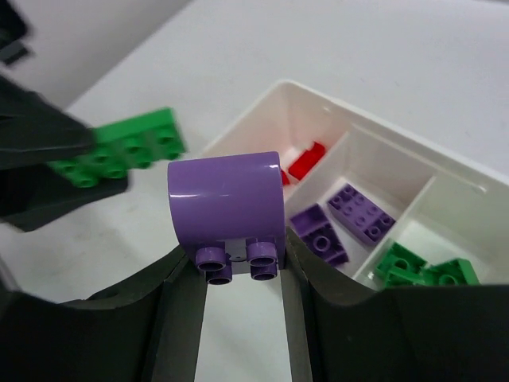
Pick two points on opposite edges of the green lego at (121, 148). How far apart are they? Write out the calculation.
Real span ≈ 6.2 cm
Edges: (57, 171), (177, 129)
Span in pixels = √((177 - 57)² + (171 - 129)²) = 127 px
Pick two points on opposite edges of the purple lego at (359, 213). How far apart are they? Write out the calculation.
Real span ≈ 3.4 cm
Edges: (347, 228), (370, 201)
Span in pixels = √((370 - 347)² + (228 - 201)²) = 35 px
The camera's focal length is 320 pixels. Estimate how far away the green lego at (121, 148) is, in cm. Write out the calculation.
Distance = focal length · real span / span in pixels = 320 · 6.2 / 127 = 15.6 cm
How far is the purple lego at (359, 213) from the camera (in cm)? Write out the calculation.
Distance = focal length · real span / span in pixels = 320 · 3.4 / 35 = 31.1 cm
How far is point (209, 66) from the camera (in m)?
0.508
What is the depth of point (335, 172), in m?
0.326
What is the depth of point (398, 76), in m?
0.406
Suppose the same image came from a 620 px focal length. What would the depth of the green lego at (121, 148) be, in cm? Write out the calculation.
Distance = focal length · real span / span in pixels = 620 · 6.2 / 127 = 30.3 cm
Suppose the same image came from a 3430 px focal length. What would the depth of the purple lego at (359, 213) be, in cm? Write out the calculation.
Distance = focal length · real span / span in pixels = 3430 · 3.4 / 35 = 333.2 cm
